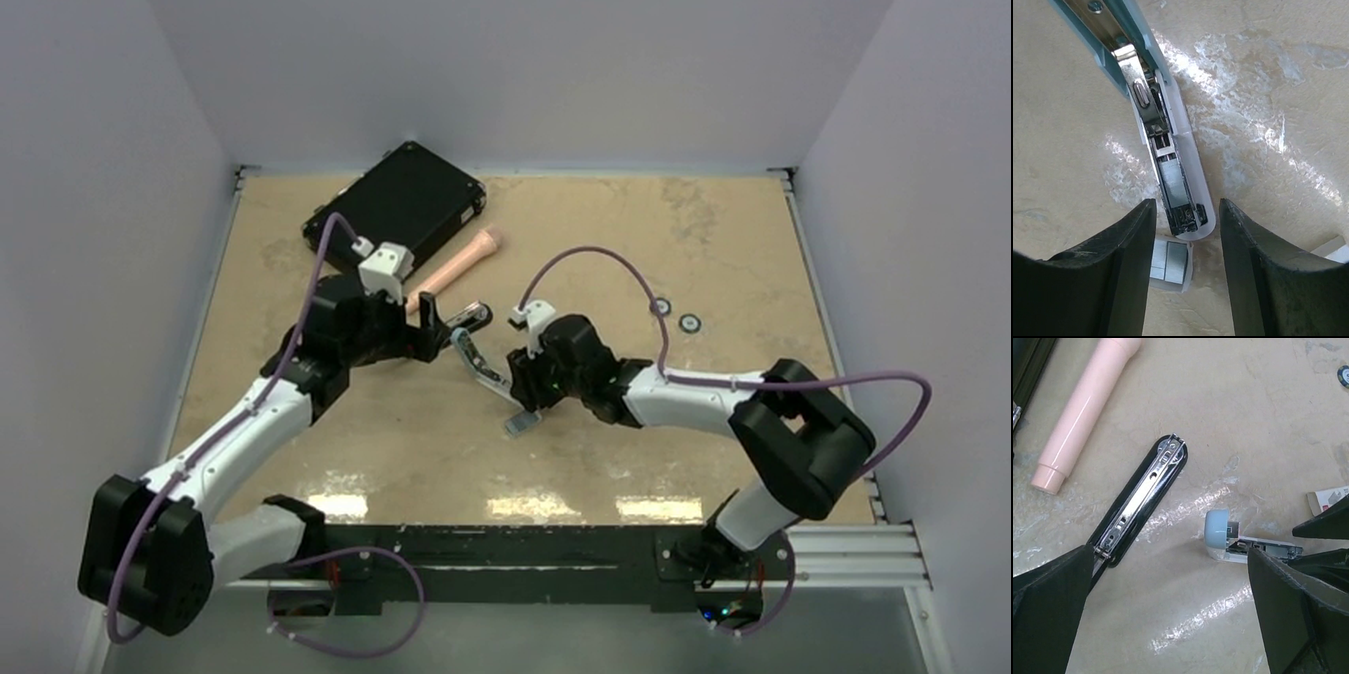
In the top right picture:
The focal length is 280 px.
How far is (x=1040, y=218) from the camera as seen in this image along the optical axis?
20.4 cm

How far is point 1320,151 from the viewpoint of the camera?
0.528 ft

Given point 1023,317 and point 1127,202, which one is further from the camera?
point 1127,202

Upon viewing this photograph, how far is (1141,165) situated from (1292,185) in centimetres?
9.7

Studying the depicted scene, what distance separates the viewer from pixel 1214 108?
174mm

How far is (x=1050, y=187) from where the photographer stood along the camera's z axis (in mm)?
202

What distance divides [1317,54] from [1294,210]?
0.094 m

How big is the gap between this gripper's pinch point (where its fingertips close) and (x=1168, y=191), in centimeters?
1.5

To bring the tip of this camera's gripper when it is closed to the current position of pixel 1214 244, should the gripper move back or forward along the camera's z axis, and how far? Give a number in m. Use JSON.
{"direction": "forward", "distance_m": 0.027}

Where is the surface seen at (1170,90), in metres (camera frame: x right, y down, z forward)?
(-0.006, -0.045, 0.161)

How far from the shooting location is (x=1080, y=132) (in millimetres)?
195

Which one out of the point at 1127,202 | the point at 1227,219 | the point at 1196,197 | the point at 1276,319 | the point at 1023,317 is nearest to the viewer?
the point at 1023,317

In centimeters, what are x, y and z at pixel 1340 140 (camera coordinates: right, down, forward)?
(9.4, -1.6, 15.8)

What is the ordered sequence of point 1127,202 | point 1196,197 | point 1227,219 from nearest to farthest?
point 1227,219
point 1196,197
point 1127,202

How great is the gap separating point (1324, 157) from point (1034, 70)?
20.6 cm

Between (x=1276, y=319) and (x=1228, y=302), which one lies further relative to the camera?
(x=1228, y=302)

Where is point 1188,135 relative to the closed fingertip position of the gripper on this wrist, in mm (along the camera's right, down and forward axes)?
(2, -40, 19)

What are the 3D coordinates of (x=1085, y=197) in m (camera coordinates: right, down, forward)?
(-0.067, 0.021, 0.196)

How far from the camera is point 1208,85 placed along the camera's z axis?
6.87 inches

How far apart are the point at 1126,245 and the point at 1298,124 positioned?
12.8 cm

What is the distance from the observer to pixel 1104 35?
0.405 feet

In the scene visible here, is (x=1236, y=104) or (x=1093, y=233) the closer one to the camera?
(x=1236, y=104)

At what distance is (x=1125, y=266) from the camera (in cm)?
8.0

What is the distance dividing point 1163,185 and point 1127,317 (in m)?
0.083

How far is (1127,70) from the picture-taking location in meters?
0.138

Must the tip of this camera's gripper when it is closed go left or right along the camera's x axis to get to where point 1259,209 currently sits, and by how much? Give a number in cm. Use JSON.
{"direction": "right", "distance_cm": 4.6}

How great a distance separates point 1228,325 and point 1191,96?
15.0 cm
